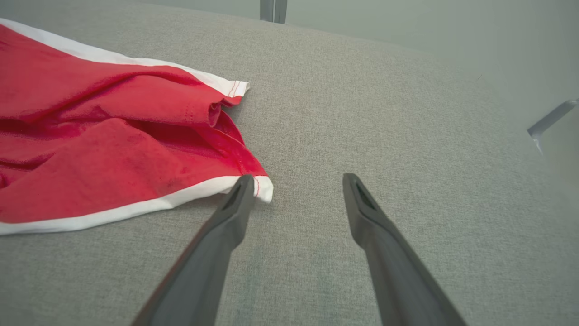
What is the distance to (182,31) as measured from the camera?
0.313 meters

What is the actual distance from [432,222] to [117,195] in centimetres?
26.6

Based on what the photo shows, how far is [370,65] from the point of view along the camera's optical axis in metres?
0.328

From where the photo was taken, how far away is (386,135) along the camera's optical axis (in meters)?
0.249

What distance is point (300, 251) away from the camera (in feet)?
0.575

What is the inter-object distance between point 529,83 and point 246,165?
96.3cm

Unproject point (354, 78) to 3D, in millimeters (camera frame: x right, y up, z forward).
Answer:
(88, 112, 300)

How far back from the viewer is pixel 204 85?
22.2 cm

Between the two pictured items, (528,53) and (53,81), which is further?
(528,53)

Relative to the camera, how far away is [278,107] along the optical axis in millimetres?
247

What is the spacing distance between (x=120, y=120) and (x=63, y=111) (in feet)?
0.188

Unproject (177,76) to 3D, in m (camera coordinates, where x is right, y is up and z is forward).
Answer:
(-0.108, 0.083, 0.213)

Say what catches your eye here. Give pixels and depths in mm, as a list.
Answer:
- shorts [90,149]: 167 mm

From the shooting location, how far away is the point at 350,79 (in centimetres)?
29.7

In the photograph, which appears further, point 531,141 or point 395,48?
point 395,48

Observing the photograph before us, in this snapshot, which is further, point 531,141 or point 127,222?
point 531,141

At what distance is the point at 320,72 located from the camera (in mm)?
296

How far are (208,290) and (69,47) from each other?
293 mm
